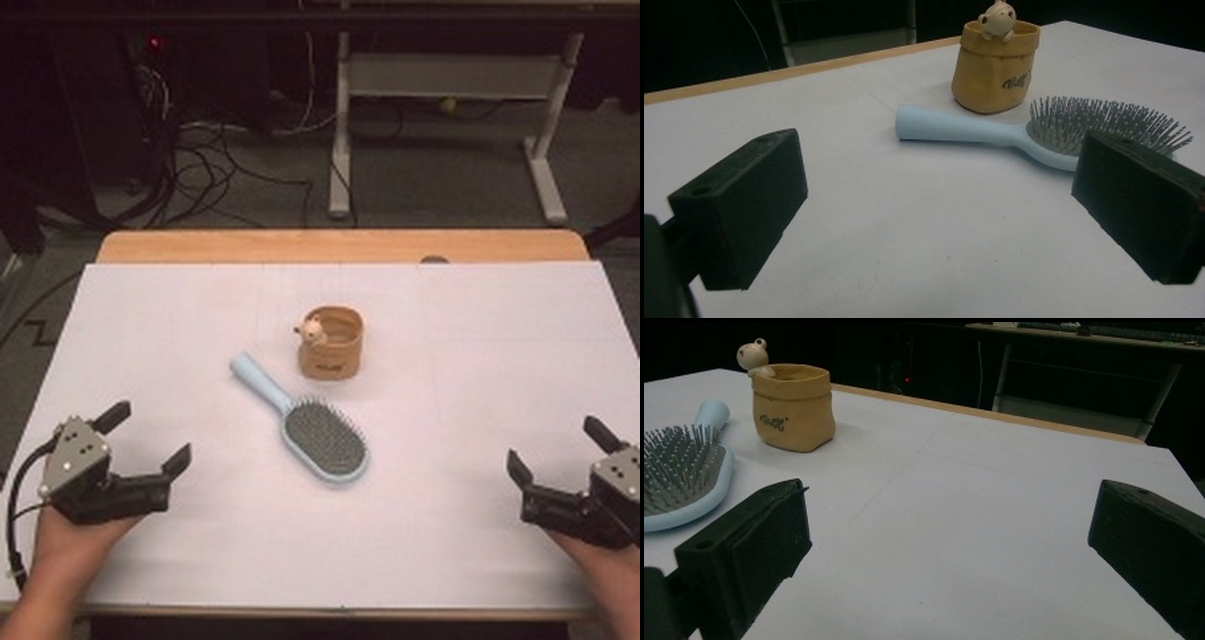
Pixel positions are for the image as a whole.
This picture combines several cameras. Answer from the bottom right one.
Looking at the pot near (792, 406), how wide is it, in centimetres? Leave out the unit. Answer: 7.9
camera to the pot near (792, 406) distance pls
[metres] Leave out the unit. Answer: 0.277
